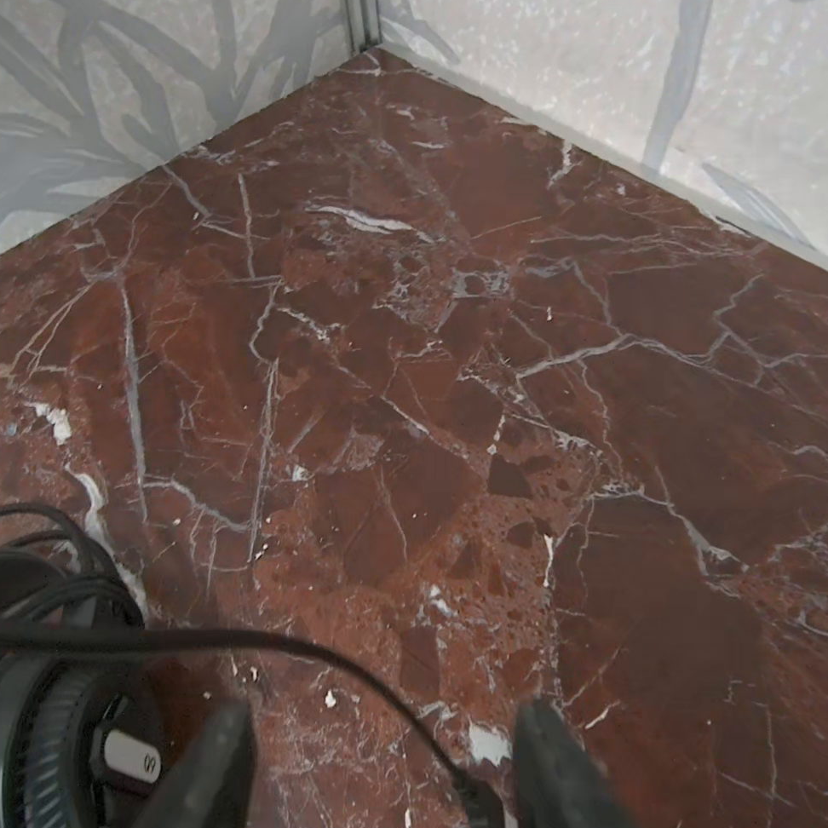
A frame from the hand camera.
### In this gripper-camera shot, is the headphones positioned more than 300 mm from the fingertips, measured point to point? Reply YES or NO.
NO

### Judging by the photo, is the headphones more to the left or more to the right than the plug?
Left

